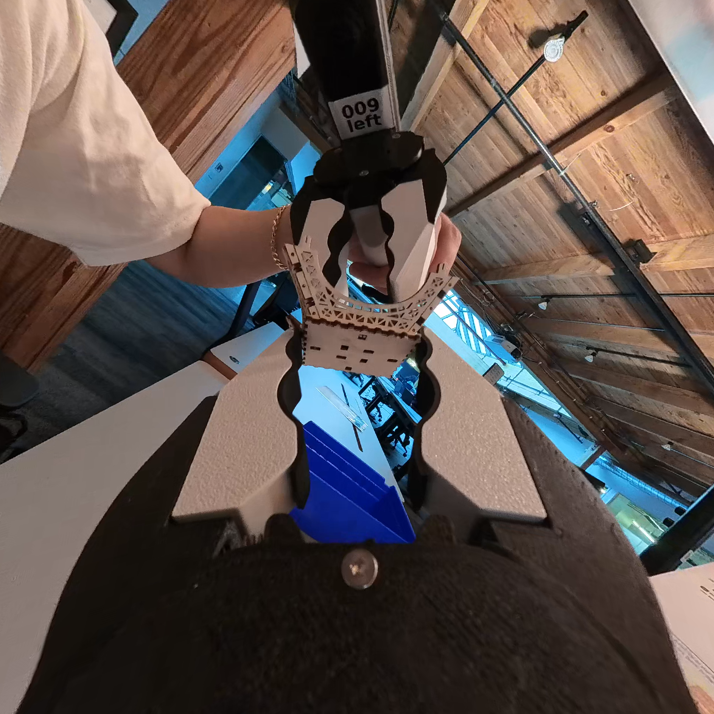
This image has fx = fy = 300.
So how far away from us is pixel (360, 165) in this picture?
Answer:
Roughly 7.7in.
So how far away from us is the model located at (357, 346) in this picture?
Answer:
Roughly 5.1in.
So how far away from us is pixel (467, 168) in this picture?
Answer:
Roughly 146.4in.
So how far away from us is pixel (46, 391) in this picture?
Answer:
Roughly 49.6in.
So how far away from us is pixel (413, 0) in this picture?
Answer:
Roughly 100.7in.
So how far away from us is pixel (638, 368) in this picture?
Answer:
Roughly 174.3in.
